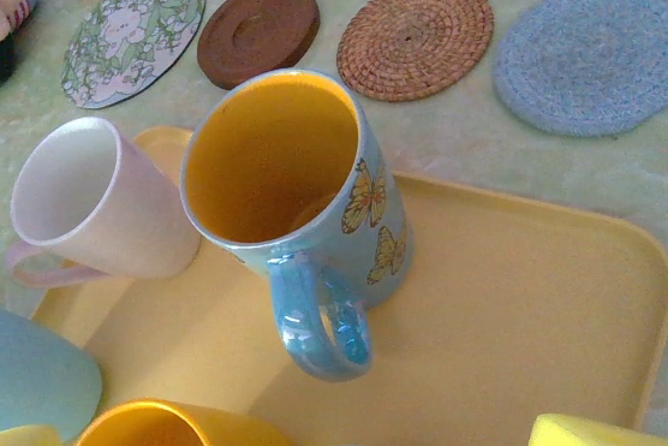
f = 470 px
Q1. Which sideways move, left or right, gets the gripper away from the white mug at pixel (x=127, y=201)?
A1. Right.

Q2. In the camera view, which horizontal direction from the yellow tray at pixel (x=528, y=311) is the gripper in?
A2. Left.

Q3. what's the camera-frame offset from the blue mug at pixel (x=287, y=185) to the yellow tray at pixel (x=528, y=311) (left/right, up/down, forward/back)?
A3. 0.12 meters to the right, then 0.07 meters down, then 0.04 meters back.

